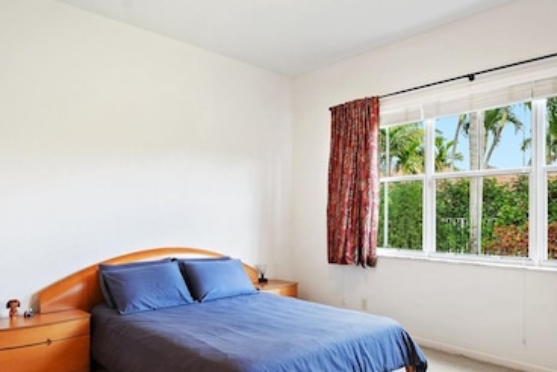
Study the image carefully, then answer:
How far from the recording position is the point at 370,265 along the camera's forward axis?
403cm

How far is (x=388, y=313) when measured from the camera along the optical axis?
3956 millimetres

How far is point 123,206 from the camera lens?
3608 mm

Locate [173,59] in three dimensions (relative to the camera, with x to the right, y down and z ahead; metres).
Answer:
(-0.99, -1.17, 4.04)

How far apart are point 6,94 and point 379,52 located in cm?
325

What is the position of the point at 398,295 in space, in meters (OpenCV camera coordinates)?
(1.15, 1.07, 3.91)

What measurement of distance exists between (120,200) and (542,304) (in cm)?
348

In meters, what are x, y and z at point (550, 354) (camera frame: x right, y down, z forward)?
(2.01, 1.26, 2.97)

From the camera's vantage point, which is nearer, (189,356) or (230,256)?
(189,356)

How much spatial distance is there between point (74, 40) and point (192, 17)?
0.96 metres

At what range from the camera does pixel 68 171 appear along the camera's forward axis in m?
3.32

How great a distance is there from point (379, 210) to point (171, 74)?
2.43 m

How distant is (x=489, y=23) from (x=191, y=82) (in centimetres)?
265

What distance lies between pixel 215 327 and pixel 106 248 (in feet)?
4.65

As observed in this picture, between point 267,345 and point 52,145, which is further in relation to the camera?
point 52,145

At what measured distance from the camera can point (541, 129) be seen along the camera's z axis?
10.8 ft

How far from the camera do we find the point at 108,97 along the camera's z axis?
3.59 meters

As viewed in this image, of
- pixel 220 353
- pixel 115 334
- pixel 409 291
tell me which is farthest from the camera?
pixel 409 291

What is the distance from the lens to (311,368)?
2131mm

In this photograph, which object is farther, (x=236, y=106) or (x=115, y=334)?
(x=236, y=106)

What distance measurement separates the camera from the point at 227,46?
4.21 meters

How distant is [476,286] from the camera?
3.42 metres

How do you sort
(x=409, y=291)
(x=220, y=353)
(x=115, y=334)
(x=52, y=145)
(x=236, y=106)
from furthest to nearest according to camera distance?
1. (x=236, y=106)
2. (x=409, y=291)
3. (x=52, y=145)
4. (x=115, y=334)
5. (x=220, y=353)
